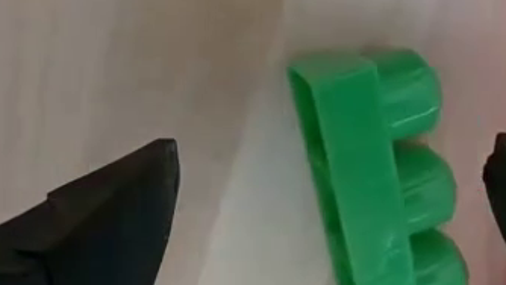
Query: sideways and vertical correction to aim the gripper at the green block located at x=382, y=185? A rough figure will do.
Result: Right 2 centimetres; down 2 centimetres.
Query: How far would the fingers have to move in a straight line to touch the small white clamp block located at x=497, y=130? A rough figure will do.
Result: Not in this picture.
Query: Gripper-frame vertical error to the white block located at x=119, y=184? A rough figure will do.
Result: Not visible.
